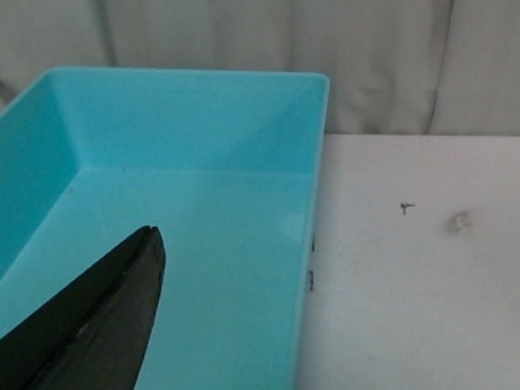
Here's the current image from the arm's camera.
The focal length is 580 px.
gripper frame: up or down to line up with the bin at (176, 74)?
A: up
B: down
B
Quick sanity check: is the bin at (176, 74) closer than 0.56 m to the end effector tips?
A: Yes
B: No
A
